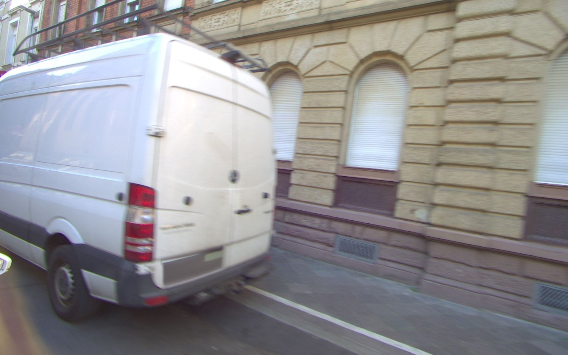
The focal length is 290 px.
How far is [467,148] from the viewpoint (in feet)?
14.2

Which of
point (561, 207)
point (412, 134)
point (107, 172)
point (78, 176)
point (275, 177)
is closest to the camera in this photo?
point (107, 172)

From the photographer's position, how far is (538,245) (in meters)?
3.96

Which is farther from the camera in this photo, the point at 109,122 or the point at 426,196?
the point at 426,196

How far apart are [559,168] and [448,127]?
151 centimetres

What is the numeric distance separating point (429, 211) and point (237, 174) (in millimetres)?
3362

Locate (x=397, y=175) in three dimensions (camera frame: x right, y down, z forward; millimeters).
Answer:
(1945, -162, 5075)

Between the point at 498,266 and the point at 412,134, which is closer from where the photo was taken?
the point at 498,266

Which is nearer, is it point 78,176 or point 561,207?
point 78,176

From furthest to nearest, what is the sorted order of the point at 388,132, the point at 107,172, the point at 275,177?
1. the point at 388,132
2. the point at 275,177
3. the point at 107,172

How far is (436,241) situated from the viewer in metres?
4.43

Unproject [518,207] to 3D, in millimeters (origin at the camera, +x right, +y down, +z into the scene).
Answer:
(3198, 291, 4007)

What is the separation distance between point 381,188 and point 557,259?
2480 millimetres

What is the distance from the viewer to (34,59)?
3.79 meters

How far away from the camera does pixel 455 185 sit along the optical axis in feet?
14.2

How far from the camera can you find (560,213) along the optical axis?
389cm

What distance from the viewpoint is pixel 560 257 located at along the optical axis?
3.71 m

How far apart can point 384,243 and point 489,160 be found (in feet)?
6.48

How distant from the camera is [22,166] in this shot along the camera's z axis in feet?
10.6

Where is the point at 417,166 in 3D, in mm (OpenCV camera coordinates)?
(2195, -308, 4851)

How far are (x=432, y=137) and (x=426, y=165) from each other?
0.44 m

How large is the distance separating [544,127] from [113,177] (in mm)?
5454

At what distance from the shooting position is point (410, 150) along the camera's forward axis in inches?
193
